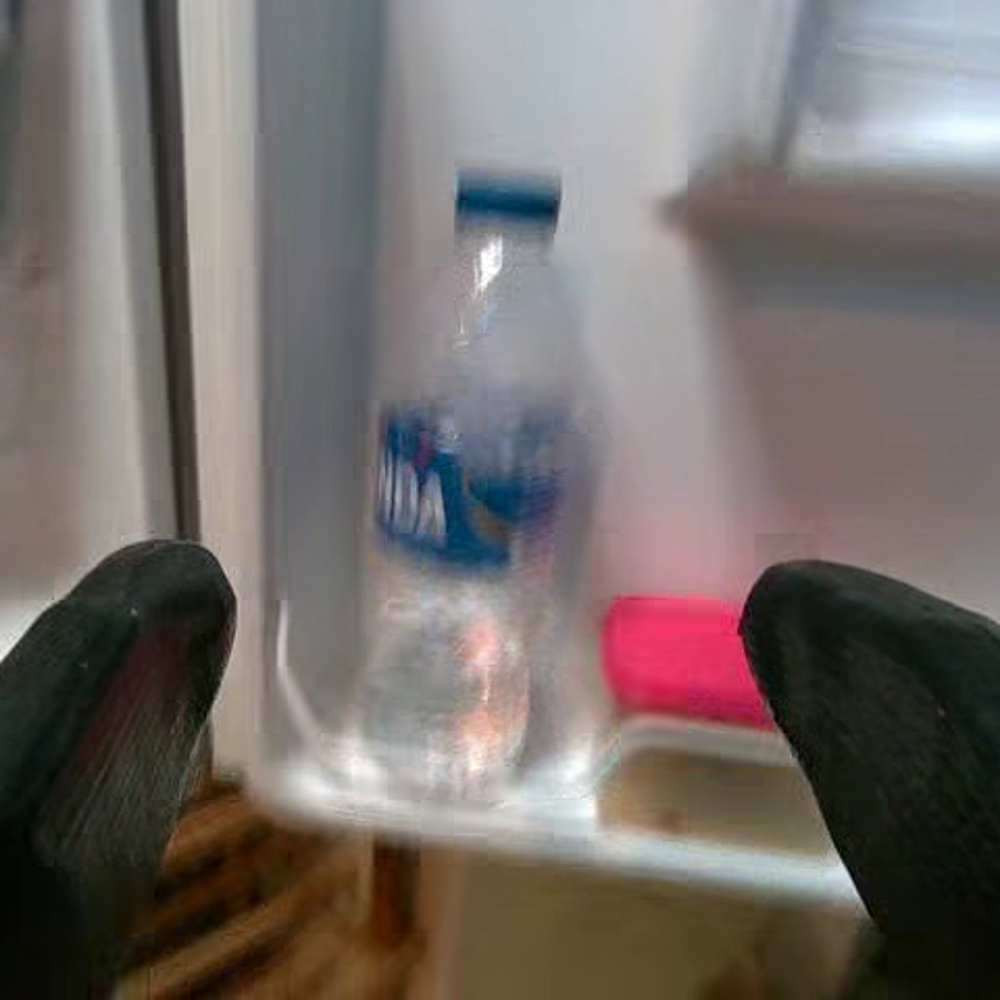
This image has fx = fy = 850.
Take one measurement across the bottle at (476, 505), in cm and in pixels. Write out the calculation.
True span ~ 19.1 cm
Opposite edges: (454, 795), (501, 178)
Span in pixels = sqrt((501 - 454)**2 + (795 - 178)**2) = 619 px
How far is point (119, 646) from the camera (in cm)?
7.0
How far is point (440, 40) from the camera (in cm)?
24.2
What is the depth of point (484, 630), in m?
0.263
